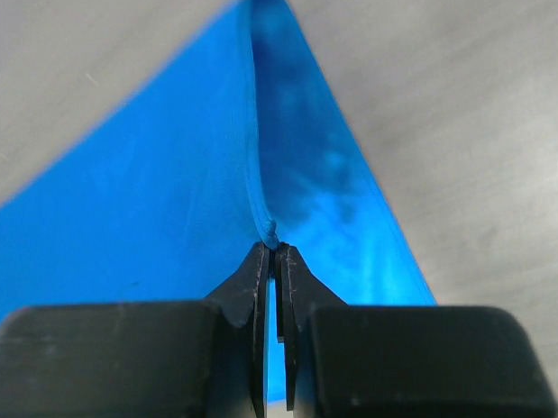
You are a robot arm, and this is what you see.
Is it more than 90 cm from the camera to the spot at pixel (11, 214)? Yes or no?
No.

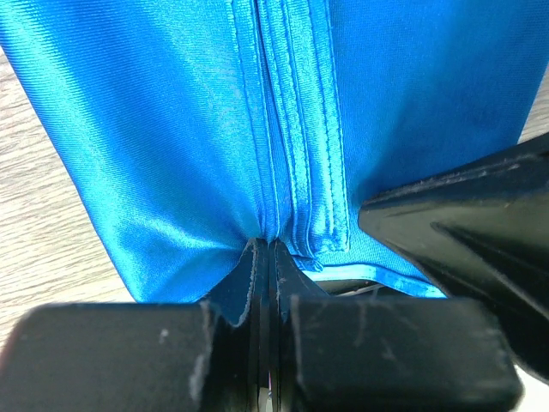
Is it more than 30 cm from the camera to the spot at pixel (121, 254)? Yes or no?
No.

